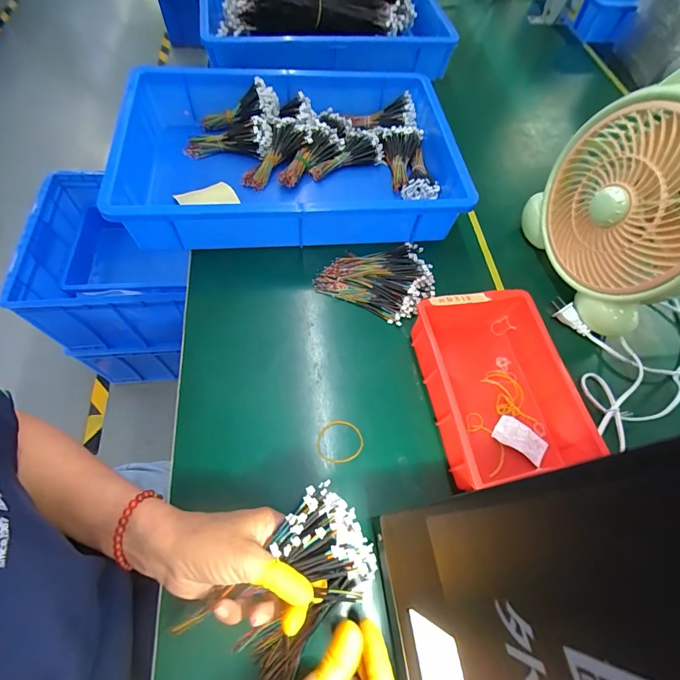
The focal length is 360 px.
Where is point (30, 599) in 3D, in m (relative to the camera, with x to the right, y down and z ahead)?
(-0.178, 0.149, 0.209)

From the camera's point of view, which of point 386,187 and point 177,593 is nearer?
point 177,593

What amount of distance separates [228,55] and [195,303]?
45.2 centimetres

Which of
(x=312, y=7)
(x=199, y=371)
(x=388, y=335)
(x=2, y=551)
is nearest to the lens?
(x=2, y=551)

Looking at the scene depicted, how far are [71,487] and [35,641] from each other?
0.104 m

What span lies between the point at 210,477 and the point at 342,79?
0.608 meters

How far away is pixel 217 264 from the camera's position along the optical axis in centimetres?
47.7

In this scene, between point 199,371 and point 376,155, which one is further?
point 376,155

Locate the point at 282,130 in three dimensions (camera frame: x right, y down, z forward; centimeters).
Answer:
(-8.8, -31.9, 55.3)

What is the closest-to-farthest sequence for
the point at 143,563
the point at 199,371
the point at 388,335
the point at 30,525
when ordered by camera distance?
the point at 30,525 < the point at 143,563 < the point at 199,371 < the point at 388,335

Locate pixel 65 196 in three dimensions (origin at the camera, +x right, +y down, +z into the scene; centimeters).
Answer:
(-70.2, -36.6, 92.9)

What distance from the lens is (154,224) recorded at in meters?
0.408

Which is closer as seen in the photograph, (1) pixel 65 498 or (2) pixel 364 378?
(1) pixel 65 498

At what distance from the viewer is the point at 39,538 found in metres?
0.228

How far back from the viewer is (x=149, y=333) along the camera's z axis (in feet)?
3.051

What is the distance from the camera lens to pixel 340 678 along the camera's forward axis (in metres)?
0.229

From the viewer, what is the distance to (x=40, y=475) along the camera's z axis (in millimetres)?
294

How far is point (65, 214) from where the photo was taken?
36.49 inches

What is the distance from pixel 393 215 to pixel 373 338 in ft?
0.514

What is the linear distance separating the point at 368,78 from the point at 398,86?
0.052 meters

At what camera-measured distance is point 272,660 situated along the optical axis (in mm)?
283

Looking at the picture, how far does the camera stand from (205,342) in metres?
0.418

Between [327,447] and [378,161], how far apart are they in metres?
0.458
